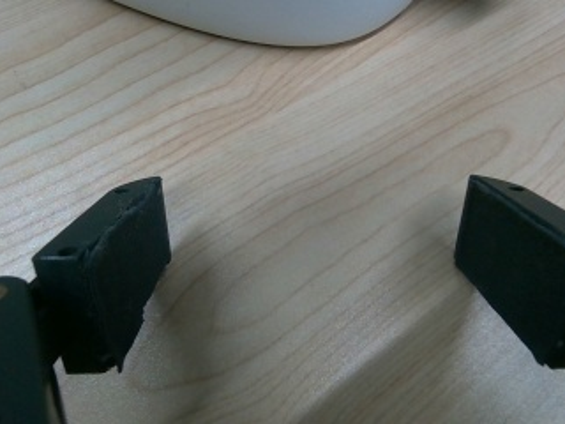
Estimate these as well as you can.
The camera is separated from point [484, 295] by 0.086 metres.
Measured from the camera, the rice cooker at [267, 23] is 0.127 metres away.
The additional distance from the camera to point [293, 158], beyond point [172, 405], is 0.028 metres.
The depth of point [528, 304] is 0.073 metres.
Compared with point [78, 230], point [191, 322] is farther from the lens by 0.026 metres.
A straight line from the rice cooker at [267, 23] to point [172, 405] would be 0.115 metres long.
